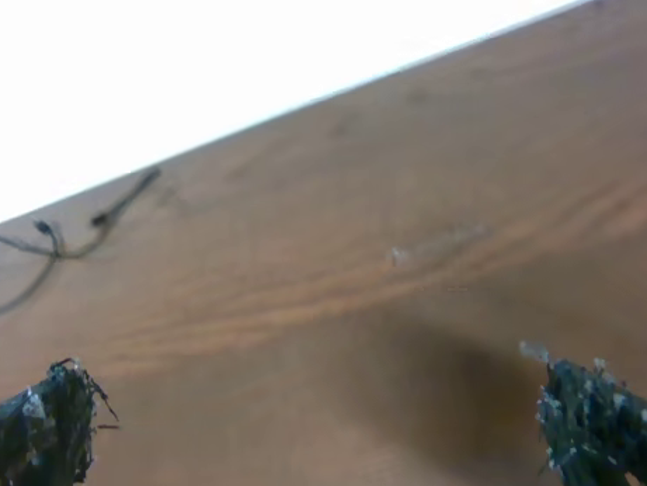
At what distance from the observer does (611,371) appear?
0.278 metres

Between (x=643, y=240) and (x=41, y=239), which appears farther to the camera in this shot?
(x=41, y=239)

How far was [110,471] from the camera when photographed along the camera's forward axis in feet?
1.115

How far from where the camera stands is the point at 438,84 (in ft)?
1.764

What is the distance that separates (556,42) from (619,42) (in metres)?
0.061

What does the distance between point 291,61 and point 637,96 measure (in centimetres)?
36.5

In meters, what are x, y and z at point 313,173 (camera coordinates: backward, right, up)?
(-0.505, -0.011, 0.077)

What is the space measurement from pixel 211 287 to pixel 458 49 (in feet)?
1.378

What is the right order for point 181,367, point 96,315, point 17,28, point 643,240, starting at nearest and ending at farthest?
point 643,240
point 181,367
point 96,315
point 17,28

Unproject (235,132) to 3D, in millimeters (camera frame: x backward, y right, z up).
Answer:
(-620, -121, 151)

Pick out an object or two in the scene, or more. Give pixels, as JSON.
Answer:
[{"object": "cables", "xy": [2, 267]}]

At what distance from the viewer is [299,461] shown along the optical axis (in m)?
0.301

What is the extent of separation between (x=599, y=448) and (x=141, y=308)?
0.439m

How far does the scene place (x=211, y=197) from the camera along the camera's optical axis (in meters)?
0.540

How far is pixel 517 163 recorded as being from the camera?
0.416 m

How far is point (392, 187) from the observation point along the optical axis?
44.9cm

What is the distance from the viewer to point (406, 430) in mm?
293

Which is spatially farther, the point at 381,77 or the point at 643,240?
the point at 381,77
